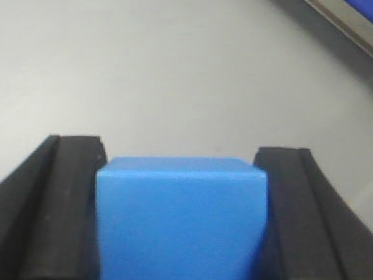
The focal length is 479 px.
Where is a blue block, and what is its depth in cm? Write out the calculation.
Pixel: (182, 241)
Edges: (98, 241), (260, 244)
Size in pixels = √((260 - 98)² + (244 - 241)²) = 162 px
True size ≈ 3.5 cm
Depth = focal length × true size / size in pixels = 479 × 3.5 / 162 = 10.3 cm
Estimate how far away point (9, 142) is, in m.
1.256
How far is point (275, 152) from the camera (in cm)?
12.2
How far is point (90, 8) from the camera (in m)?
1.500
